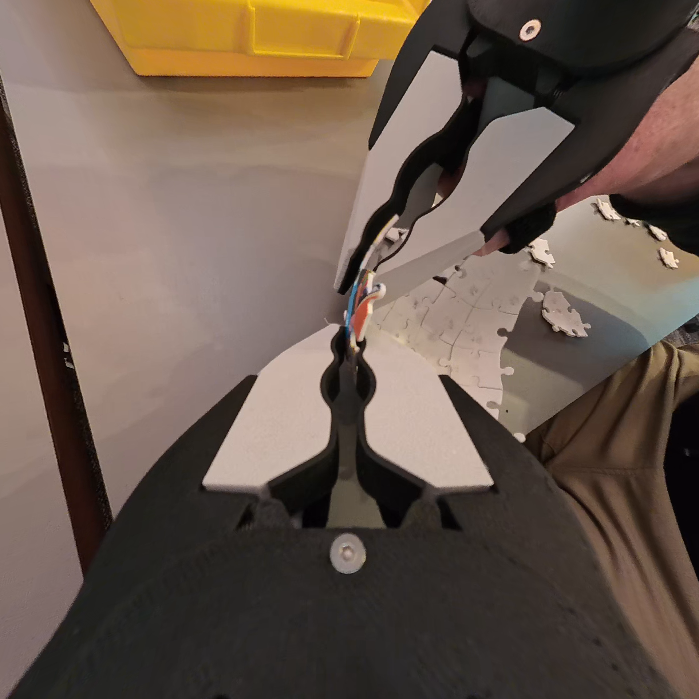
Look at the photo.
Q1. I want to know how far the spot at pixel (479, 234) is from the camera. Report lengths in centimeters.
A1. About 11.2 cm.

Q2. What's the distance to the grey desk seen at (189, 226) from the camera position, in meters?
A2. About 0.156 m.

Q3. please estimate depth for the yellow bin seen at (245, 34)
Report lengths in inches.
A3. About 6.4 in.

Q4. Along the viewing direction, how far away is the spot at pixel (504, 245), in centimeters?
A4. About 14.2 cm.

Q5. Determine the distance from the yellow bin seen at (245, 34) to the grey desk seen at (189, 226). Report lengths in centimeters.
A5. About 11.3 cm.

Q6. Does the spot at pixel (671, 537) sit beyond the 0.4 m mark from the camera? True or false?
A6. False.

